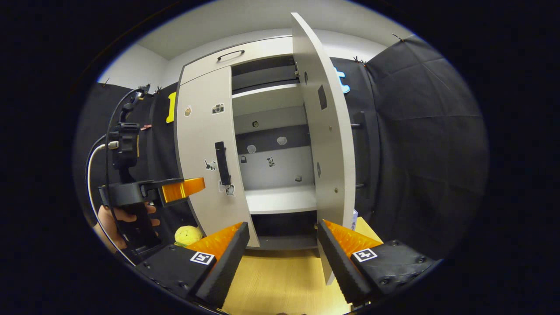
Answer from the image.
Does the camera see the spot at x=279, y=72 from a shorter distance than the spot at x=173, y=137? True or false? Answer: true
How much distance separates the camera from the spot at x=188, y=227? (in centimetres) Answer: approx. 64.0 cm
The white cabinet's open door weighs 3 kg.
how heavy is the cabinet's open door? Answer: The open door weighs 3 kg.
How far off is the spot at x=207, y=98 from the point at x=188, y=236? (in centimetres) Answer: approx. 82.6 cm
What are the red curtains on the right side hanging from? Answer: The curtains there are black, not red.
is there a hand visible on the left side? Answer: Yes, a hand is visible at the lower left.
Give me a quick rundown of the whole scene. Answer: A white cabinet stands open in the middle, with a shelf inside and small marker stickers on its surfaces. Black gripper jaws with orange pads reach in from the bottom, and another device with an orange tip is held by a hand on the left. Dark fabric hangs on both sides and the surface below is light wood-coloured.
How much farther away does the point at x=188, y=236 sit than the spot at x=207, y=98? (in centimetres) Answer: approx. 19.0 cm
